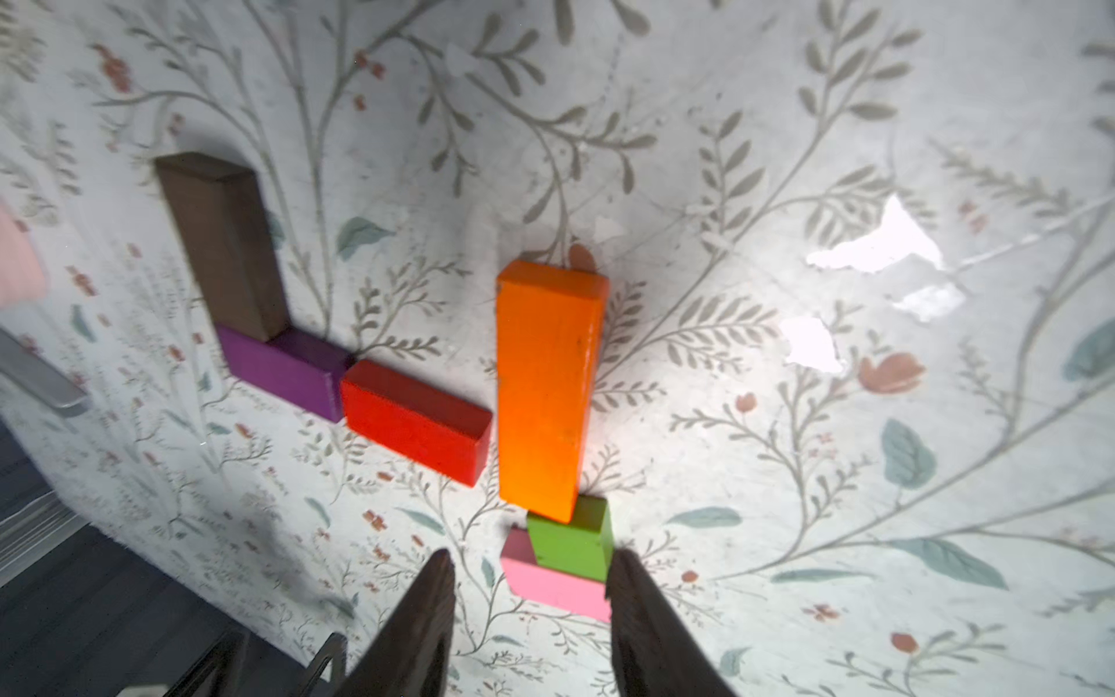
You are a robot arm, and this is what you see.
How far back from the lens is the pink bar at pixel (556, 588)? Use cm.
17.7 centimeters
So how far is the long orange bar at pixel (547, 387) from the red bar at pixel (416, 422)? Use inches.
2.4 inches
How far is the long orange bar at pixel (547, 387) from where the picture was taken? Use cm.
11.8 centimeters
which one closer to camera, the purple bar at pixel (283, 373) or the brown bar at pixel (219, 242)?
the brown bar
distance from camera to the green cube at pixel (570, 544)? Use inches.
6.1 inches
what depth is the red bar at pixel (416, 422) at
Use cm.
15.1 centimeters
